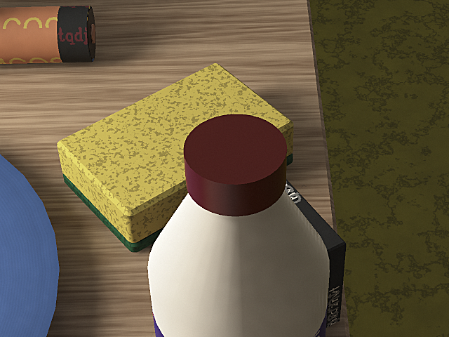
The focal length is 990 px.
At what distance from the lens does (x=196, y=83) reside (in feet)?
1.738

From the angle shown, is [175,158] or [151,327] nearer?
[151,327]

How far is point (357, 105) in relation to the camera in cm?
180.8

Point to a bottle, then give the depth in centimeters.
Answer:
(238, 242), 29.2 centimeters

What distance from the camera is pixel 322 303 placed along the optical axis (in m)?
0.317

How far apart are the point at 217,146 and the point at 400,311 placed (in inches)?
48.46

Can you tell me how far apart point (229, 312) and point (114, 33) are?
0.345 meters

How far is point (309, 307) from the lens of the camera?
30.8 cm

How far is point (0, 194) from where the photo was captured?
1.622 ft

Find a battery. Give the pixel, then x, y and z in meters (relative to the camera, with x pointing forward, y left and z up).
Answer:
(47, 34), at (0.569, 0.102, 0.077)

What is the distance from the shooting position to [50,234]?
1.546 feet

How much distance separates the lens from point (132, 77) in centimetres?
58.1

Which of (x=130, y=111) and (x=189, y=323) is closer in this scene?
(x=189, y=323)

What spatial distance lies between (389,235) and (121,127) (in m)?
1.125

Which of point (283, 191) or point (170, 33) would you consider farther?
point (170, 33)

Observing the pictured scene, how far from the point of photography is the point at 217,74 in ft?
1.754

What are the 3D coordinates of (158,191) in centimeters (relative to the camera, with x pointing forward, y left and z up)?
(47.2, 3.1, -1.1)

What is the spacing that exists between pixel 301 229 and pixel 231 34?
12.54 inches

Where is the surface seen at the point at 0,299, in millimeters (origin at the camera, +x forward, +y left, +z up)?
(450, 101, -59)
